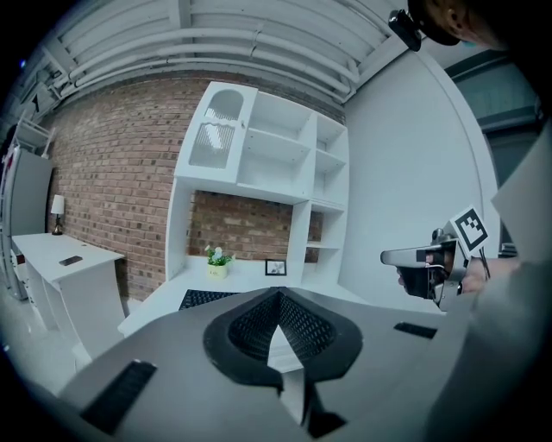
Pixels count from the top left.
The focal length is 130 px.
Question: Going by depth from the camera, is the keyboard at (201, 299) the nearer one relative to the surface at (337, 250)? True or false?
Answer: True.

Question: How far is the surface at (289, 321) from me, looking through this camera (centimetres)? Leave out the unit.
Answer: 8.3

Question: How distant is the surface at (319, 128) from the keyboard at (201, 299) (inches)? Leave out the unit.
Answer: 49.6

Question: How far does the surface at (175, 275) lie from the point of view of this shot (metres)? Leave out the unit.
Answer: 0.568

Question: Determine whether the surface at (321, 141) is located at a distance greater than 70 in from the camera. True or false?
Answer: False.

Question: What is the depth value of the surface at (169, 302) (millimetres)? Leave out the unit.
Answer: 369

